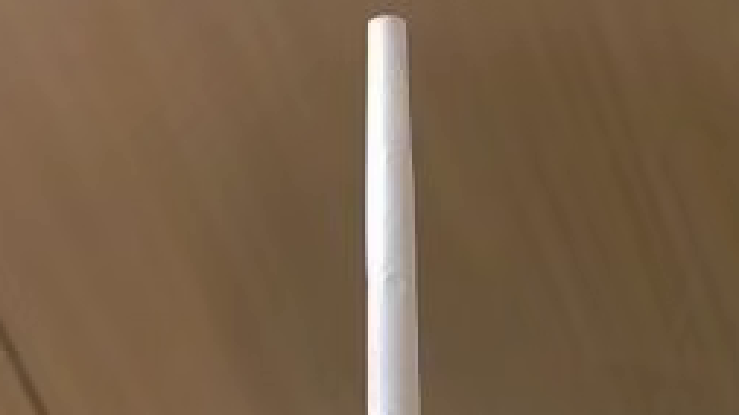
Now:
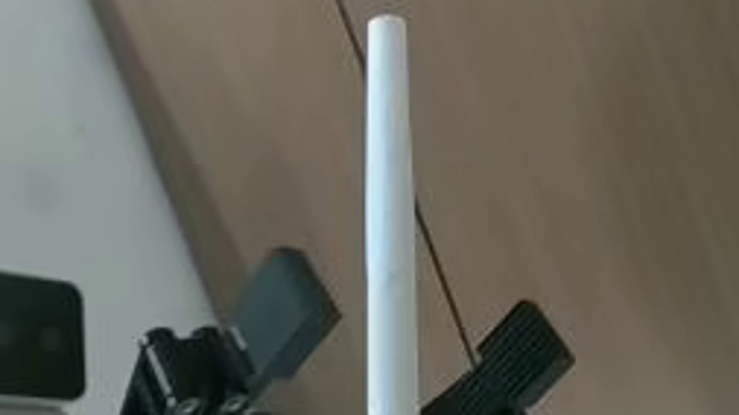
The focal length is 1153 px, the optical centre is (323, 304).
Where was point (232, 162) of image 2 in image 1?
out of view
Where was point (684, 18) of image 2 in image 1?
[236, 158]
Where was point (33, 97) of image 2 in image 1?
out of view
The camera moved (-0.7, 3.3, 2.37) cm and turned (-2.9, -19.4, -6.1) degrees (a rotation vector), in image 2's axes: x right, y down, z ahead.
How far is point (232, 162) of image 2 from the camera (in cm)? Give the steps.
Match in image 1: out of view, so can't triangulate
Depth by eye ≈ 86.4 cm
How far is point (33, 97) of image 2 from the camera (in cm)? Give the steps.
Match in image 1: out of view, so can't triangulate
Depth by eye ≈ 90.8 cm
